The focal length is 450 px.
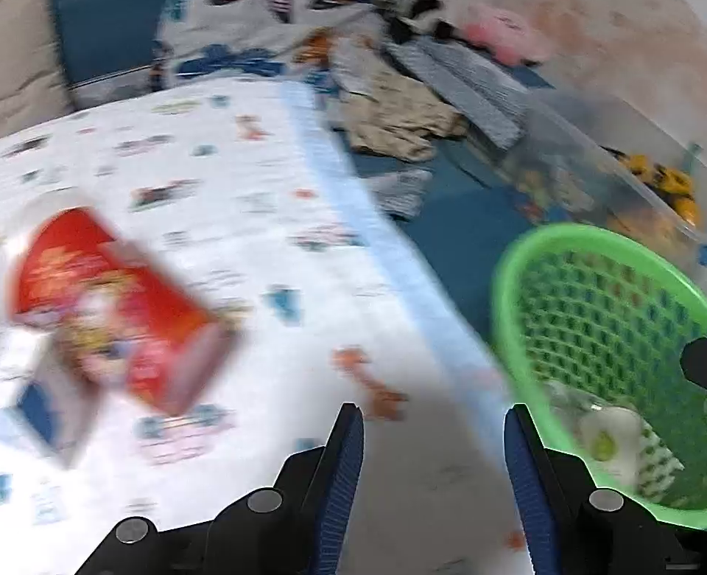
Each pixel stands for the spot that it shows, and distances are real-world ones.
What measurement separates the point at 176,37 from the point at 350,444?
3.632 ft

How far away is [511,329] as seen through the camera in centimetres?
26.4

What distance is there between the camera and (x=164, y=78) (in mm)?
933

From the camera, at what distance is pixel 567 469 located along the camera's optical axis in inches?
3.21

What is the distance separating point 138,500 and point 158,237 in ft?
0.603

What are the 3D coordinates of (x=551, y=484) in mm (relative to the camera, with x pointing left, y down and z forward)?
(-38, 39, 78)

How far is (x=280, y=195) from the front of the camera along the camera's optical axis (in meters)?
0.351

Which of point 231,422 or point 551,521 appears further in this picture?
point 231,422

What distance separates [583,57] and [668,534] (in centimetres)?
115.2

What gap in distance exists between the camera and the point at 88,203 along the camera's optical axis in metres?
0.322

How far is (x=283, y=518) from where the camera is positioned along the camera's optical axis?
0.243 ft

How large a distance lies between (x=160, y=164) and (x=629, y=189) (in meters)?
0.665

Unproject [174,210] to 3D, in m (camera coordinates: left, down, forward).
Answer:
(0.138, -0.058, 0.326)

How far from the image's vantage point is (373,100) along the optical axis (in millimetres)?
999

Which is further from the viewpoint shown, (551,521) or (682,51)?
(682,51)

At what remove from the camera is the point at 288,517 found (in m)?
0.075

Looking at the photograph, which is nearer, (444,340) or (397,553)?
(397,553)

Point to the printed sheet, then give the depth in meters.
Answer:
(255, 214), 0.333 meters

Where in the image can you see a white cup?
[609, 436]
